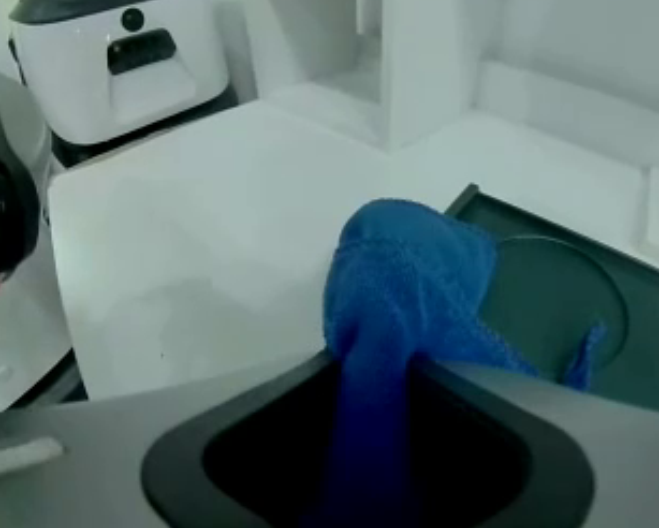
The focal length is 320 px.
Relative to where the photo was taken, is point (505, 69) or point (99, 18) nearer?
point (505, 69)

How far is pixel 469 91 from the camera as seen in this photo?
0.42 meters

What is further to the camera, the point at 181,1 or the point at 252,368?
the point at 181,1

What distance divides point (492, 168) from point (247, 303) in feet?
0.97

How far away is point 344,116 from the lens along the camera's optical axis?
435 millimetres

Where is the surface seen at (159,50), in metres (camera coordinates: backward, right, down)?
(-0.640, -0.426, -0.484)

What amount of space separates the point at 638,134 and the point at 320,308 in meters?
0.45

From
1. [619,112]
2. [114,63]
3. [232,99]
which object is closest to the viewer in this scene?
[619,112]

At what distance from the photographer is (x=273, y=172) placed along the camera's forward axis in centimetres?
35.9

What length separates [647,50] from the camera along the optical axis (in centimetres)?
23.5

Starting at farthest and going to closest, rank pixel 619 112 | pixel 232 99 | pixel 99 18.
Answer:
1. pixel 232 99
2. pixel 99 18
3. pixel 619 112

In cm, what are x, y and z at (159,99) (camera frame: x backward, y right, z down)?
(-70.9, -43.5, -38.6)

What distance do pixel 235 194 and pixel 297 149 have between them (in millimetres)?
106

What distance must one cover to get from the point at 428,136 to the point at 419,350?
36.6 cm

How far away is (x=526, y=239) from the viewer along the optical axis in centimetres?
16.6

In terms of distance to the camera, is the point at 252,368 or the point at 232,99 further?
the point at 232,99

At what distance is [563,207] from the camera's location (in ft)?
0.91

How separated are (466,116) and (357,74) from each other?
23.5 cm

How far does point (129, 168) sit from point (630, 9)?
694mm

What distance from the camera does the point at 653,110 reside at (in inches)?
10.47

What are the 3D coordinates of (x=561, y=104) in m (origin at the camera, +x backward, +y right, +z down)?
(-0.347, 0.324, -0.215)

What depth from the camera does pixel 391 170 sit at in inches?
13.56

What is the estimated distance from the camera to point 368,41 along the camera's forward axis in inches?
21.07
